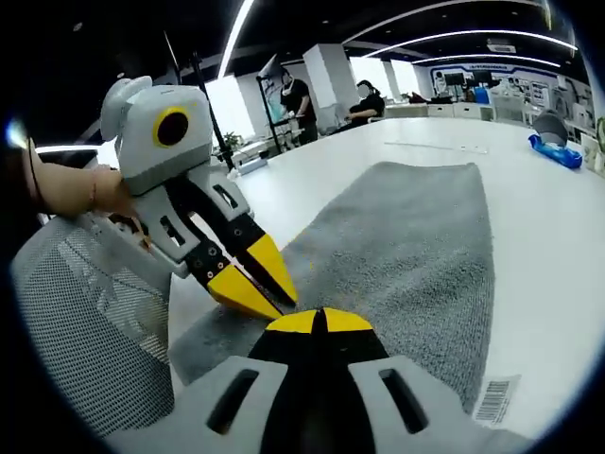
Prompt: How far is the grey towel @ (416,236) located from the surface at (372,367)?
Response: Roughly 12.9 cm.

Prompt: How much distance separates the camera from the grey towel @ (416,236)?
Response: Roughly 15.5 cm.

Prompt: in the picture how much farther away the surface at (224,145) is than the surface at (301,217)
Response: Roughly 64.5 cm.

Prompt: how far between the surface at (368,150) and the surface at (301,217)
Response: Roughly 31.3 cm.

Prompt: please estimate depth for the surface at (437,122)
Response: Roughly 68.2 cm.

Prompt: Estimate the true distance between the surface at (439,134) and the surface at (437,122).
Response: Roughly 31.6 cm.

